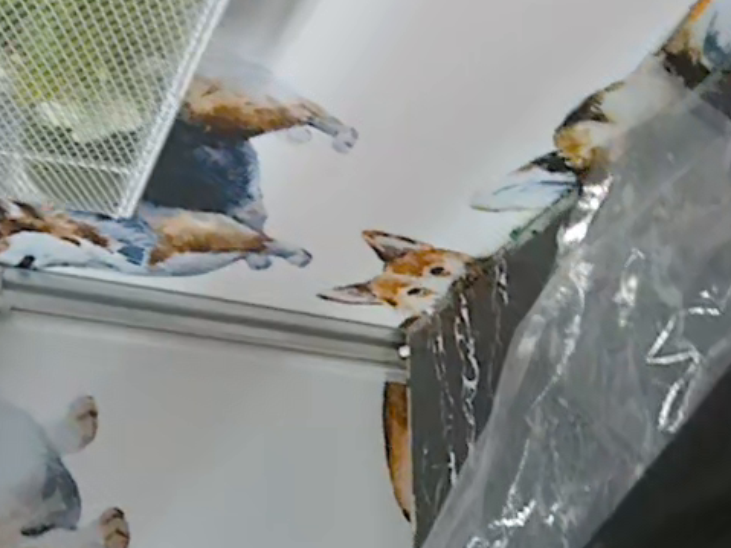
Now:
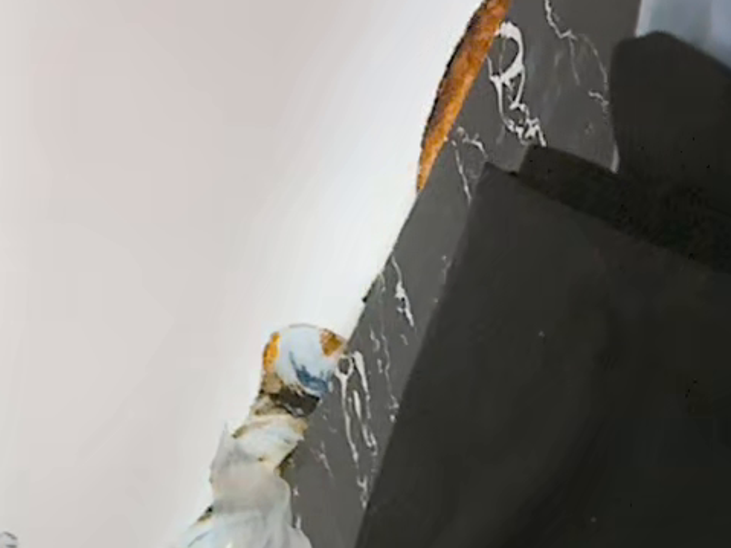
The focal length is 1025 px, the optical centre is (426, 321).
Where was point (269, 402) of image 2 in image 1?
[661, 62]
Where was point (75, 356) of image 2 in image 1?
out of view
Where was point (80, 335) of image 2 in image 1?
out of view
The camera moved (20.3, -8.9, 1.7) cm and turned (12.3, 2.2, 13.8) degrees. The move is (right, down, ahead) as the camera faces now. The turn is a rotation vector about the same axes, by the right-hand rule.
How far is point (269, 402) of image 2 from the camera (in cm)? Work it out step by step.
In image 1: (661, 62)
Lens distortion: small, but non-square pixels can throw off triangulation
Depth by eye ≈ 67.7 cm
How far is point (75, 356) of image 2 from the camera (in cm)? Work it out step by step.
In image 1: out of view, so can't triangulate
Depth by eye ≈ 58.5 cm
